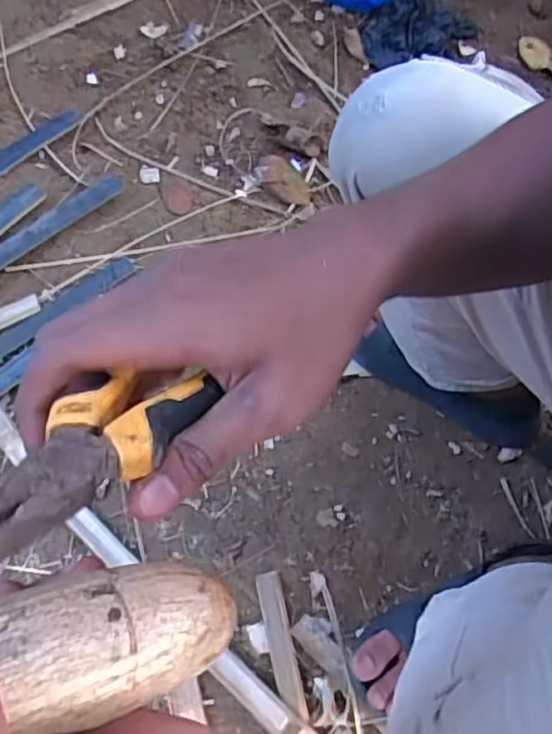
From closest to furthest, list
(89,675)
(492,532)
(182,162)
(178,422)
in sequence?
(89,675) < (178,422) < (492,532) < (182,162)

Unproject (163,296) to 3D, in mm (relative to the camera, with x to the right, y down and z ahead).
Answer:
(-41, -26, 237)

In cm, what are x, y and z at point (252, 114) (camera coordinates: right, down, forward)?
(-3.7, -39.4, 99.6)

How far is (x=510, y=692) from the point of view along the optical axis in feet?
1.164

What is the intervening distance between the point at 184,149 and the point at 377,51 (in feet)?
1.187

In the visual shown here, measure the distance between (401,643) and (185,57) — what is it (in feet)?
2.996

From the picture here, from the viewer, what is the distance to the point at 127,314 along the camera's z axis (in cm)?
24.0

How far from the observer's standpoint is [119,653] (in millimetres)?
186

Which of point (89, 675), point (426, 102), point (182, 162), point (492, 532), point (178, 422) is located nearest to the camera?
point (89, 675)

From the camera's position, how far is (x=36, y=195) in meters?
0.939

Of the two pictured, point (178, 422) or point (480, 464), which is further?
point (480, 464)

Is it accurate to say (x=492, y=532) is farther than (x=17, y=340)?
No

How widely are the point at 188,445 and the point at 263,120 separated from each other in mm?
854

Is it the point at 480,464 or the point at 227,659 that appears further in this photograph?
the point at 480,464

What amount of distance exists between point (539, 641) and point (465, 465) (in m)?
0.381

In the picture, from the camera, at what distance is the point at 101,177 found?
3.138 feet

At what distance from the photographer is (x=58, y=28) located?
1106mm

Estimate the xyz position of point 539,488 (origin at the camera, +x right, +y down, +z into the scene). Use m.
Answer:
(0.308, 0.141, 0.760)

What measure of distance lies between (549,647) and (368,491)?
37.1 centimetres

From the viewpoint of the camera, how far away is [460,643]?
43.7 centimetres

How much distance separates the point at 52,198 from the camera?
941 millimetres

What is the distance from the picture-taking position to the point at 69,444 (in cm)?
22.1

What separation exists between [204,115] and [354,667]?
2.622 feet
